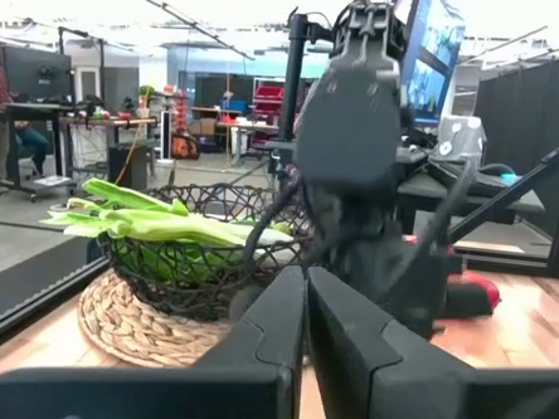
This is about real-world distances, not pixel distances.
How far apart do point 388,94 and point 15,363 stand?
40.0 centimetres

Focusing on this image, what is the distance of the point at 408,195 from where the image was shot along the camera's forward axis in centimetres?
110.9

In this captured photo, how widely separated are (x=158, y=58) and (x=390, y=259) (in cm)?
532.9

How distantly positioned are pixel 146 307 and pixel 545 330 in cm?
48.3

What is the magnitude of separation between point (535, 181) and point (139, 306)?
24.97 inches

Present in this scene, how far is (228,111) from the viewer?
16.857 ft

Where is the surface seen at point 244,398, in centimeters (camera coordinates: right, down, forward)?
(-0.3, 1.6, 3.5)

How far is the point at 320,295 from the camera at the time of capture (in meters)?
0.087

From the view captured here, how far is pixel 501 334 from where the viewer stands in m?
0.490

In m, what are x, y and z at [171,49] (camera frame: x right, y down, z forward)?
(-1.330, -1.970, 4.994)

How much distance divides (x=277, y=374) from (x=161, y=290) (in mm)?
395

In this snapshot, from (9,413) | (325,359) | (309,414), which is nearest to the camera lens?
(9,413)

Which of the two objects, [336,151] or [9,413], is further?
[336,151]

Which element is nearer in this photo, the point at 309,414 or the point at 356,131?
the point at 356,131

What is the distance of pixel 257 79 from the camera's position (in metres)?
5.085

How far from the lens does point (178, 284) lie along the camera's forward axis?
0.409 meters

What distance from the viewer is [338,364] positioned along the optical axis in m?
0.074

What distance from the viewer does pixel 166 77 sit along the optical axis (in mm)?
5060

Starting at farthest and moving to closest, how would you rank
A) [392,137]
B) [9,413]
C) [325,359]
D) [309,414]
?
[309,414] → [392,137] → [325,359] → [9,413]

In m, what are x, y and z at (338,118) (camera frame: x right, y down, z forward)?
(0.033, -0.052, 0.235)

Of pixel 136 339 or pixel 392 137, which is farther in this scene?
pixel 136 339

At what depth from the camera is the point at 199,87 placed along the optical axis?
200.66 inches

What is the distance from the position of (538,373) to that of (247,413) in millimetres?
26
